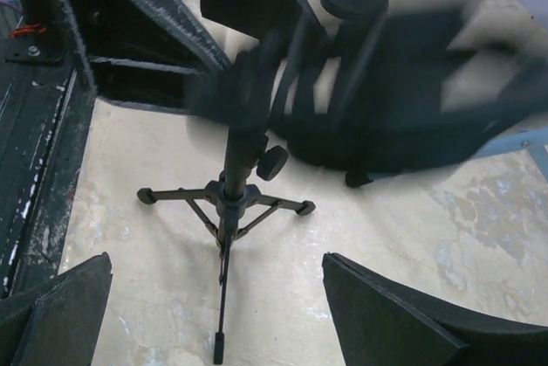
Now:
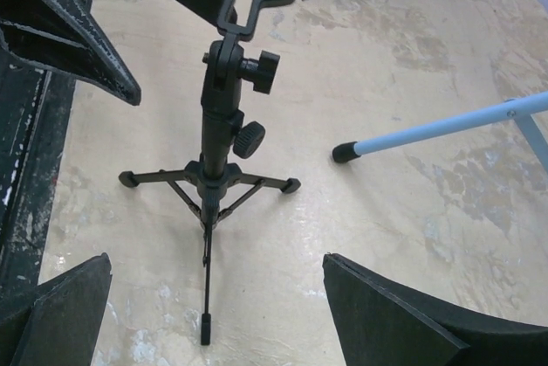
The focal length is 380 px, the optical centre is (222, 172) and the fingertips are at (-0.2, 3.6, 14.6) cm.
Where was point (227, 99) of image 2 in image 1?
[254, 124]
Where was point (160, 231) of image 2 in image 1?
[175, 249]
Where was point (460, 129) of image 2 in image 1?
[473, 158]
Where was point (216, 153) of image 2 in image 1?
[238, 174]
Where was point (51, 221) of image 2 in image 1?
[68, 235]
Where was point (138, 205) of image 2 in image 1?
[153, 223]
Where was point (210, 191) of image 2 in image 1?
[229, 211]
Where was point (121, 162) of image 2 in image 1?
[138, 180]
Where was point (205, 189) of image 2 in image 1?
[224, 209]
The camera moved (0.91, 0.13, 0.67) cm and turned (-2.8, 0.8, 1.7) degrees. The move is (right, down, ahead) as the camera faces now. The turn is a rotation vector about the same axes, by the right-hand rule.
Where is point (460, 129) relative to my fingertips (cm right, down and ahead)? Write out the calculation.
In image 1: (473, 158)
Lens distortion: small
With the camera's turn undone = (473, 158) rotated by (2.8, -0.8, -1.7) degrees = (466, 132)
Parallax in x = 466 - 460 = 6 px, too small to triangulate
Depth ≈ 30.5 cm
Right of the camera ≈ 19.3 cm
Down from the camera ≈ -3.5 cm
From the fingertips = (right, down, depth) - fingertips = (19.3, -3.5, 30.5) - (-0.2, 3.6, 14.6) = (19.5, -7.1, 15.9) cm
If I closed now, would that point be between the fingertips? no
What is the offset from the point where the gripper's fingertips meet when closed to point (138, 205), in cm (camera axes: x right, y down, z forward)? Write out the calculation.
In image 1: (153, 223)
Lens distortion: small
With the camera's turn undone = (153, 223) rotated by (2.8, -0.8, -1.7) degrees = (149, 206)
Parallax in x = 149 - 138 = 11 px
Pixels from centre = 149 - 222 = -73 px
Depth = (focal length · move right - pixels from centre · move ahead) / parallax = (380 · 0.91 - (-73) · 0.67) / 11 = (345.8 - (-48.91)) / 11 = 394.71 / 11 = 35.9 cm
Right of the camera = (x - centre x) · depth / focal length = (138 - 222) · 35.9 / 380 = -7.9 cm
Down from the camera = (y - centre y) · depth / focal length = (205 - 172) · 35.9 / 380 = 3.1 cm
From the fingertips = (right, down, depth) - fingertips = (-7.9, 3.1, 35.9) - (-0.2, 3.6, 14.6) = (-7.7, -0.5, 21.3) cm
If I closed now, would that point be between the fingertips? no
